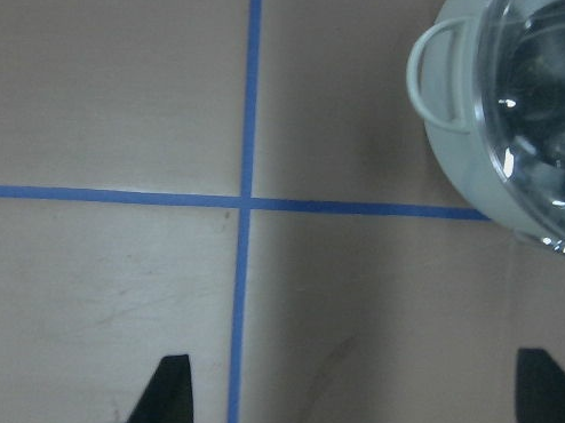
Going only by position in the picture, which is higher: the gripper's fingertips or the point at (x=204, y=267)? the point at (x=204, y=267)
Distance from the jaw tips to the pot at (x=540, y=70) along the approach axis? about 0.264 meters
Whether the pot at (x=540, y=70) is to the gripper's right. yep
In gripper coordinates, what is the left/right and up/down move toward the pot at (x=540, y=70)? 0.168 meters right / 0.112 meters up
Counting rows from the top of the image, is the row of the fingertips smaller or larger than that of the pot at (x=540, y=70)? larger
